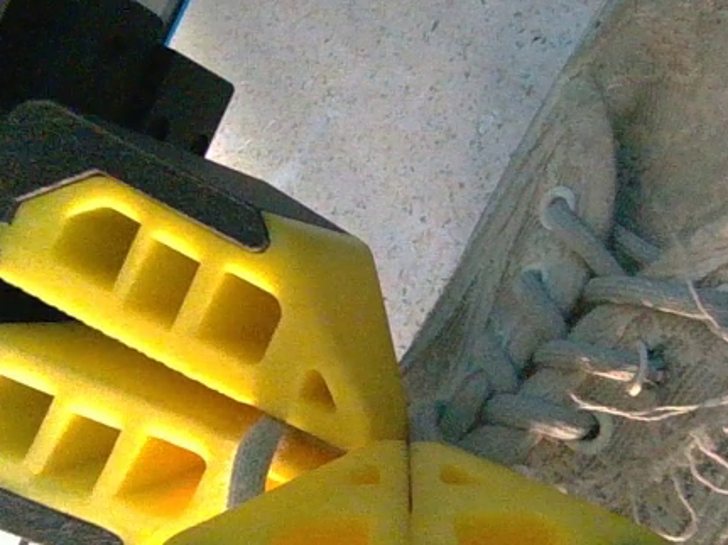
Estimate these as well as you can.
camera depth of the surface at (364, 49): 12.0 inches
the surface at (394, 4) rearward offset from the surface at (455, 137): 2.3 inches
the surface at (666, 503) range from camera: 3.8 inches
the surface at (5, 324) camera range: 4.2 inches
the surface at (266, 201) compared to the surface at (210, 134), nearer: the surface at (266, 201)
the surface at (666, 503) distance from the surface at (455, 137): 6.4 inches
